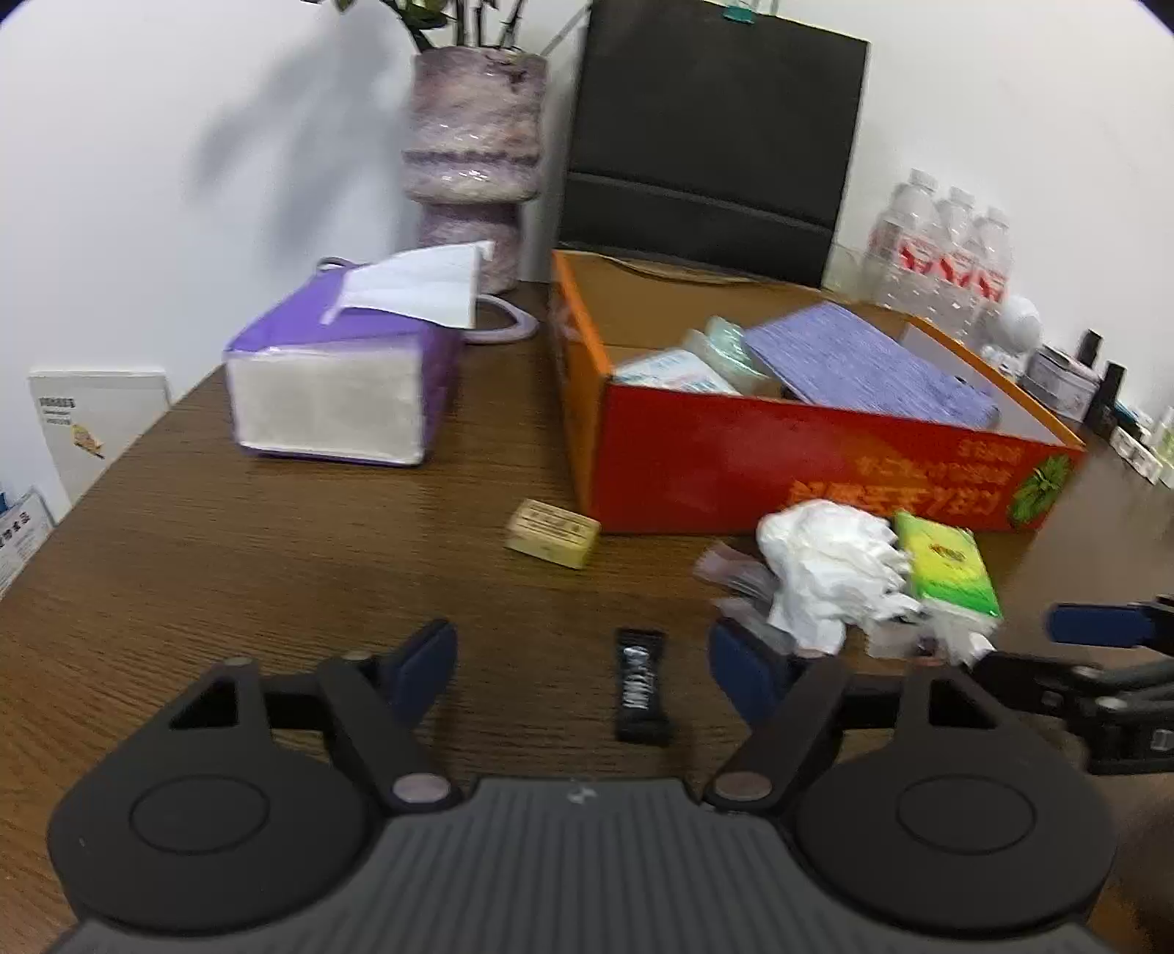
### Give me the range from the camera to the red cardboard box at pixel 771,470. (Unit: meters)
0.222 m

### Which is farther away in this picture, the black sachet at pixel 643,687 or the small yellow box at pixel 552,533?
the small yellow box

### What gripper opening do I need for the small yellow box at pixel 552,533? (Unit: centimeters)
2.3 cm

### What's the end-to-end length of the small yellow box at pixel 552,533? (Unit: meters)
0.035 m

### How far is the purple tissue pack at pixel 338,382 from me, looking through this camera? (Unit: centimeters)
22.7 cm

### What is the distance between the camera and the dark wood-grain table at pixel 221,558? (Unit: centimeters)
19.2 cm

